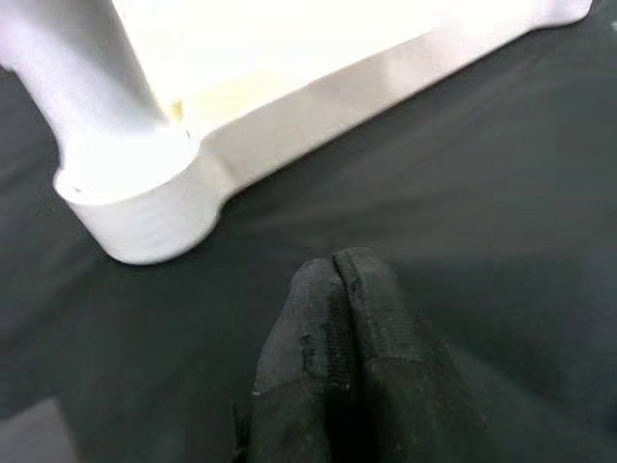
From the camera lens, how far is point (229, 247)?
0.149 meters

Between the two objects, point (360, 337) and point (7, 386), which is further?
point (7, 386)

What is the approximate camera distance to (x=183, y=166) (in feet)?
0.437

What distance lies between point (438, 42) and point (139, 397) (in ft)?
0.719

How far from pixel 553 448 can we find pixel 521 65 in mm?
218

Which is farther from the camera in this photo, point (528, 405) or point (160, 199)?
point (160, 199)

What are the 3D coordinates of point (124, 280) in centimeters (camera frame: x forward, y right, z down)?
(14.2, -6.8, 1.8)

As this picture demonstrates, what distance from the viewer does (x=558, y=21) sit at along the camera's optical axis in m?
0.268

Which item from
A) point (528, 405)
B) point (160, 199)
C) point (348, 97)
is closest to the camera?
point (528, 405)

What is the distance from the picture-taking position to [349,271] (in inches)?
3.08

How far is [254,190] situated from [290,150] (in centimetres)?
2.3

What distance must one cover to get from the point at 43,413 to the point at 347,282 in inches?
3.85

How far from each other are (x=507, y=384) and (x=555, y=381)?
0.013m

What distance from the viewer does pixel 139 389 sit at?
0.364 ft

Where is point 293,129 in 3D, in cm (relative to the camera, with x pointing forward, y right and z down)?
(18.8, -0.9, -4.9)

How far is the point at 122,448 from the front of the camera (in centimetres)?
10.0

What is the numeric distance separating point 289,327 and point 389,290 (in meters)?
0.020

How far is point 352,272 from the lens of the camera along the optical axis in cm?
7.8

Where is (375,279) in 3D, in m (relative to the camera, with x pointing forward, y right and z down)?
(0.074, 0.012, 0.009)

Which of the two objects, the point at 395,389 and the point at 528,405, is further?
the point at 528,405

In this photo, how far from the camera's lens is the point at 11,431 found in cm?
10.5

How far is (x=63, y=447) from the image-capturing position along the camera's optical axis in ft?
0.333

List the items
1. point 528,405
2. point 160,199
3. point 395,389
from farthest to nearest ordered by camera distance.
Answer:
1. point 160,199
2. point 528,405
3. point 395,389
